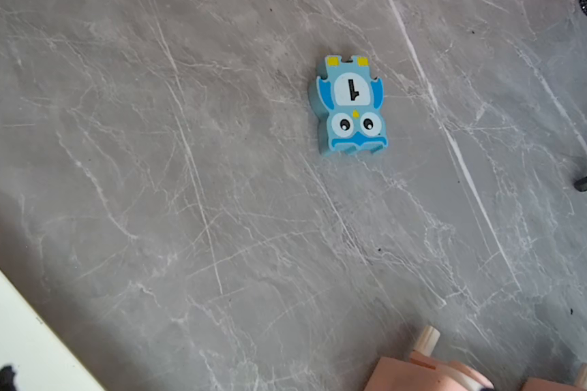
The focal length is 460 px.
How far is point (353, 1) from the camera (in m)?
0.386
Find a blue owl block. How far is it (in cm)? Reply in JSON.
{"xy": [345, 89], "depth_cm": 34.3}
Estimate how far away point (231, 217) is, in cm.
31.9
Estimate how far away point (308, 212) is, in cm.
33.3
